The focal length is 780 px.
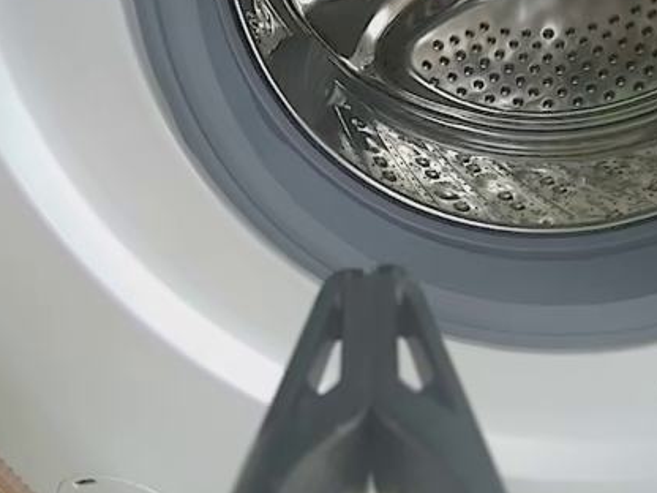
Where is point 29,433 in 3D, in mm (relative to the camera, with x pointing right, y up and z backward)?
(-190, -120, -509)

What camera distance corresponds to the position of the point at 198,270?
0.41 metres

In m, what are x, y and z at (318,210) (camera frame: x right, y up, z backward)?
(-0.005, 0.017, -0.385)

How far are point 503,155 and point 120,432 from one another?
429 mm

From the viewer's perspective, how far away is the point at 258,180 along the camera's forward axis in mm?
372

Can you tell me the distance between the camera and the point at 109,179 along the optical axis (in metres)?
0.39

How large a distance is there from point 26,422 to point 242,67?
271 mm

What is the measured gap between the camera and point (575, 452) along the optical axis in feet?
1.35

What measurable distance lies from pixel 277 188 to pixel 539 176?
399 mm

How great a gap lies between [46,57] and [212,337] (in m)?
0.16

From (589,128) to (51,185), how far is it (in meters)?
0.51

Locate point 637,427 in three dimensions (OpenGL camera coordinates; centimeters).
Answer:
(16.2, -9.6, -39.9)

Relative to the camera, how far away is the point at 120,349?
1.424ft

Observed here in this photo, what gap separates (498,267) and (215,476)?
8.55 inches

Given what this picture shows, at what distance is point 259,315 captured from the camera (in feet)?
1.38

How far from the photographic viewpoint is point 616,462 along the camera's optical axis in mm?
402

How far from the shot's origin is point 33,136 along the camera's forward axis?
383mm

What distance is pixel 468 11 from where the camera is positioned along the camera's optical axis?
694 mm
